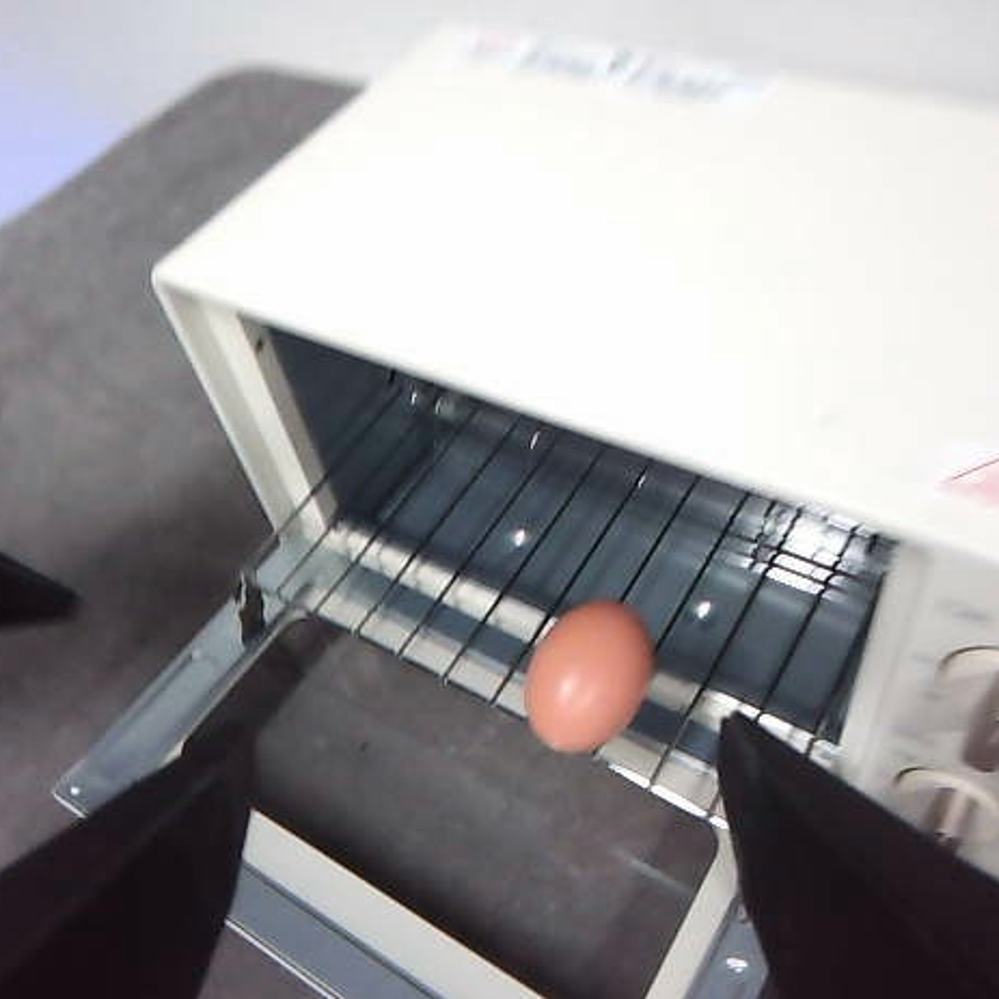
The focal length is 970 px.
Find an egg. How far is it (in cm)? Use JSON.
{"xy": [590, 669], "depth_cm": 35.3}
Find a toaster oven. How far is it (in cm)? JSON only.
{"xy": [777, 365], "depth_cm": 30.1}
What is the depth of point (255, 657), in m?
0.498
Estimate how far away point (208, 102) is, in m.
0.911
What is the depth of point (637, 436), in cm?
29.3
